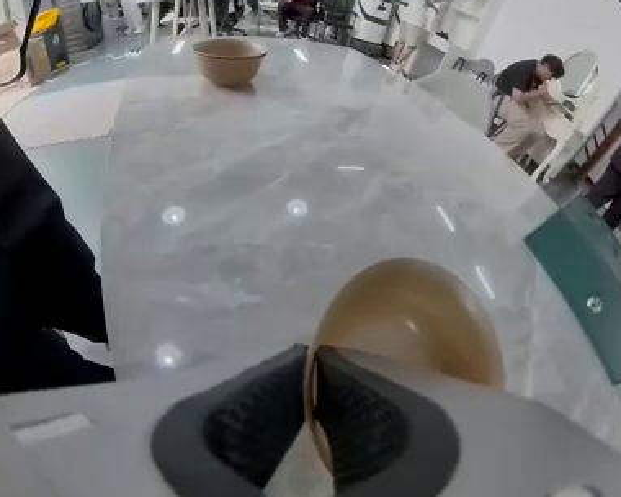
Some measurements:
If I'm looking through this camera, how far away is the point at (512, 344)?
7.5 inches or so.

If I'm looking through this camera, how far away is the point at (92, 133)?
48.7 inches or so.

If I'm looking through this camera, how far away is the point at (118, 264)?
6.2 inches or so.

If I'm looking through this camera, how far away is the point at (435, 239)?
9.5 inches or so.

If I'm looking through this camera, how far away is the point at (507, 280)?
9.2 inches or so.

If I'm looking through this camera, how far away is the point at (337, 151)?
11.3 inches or so.

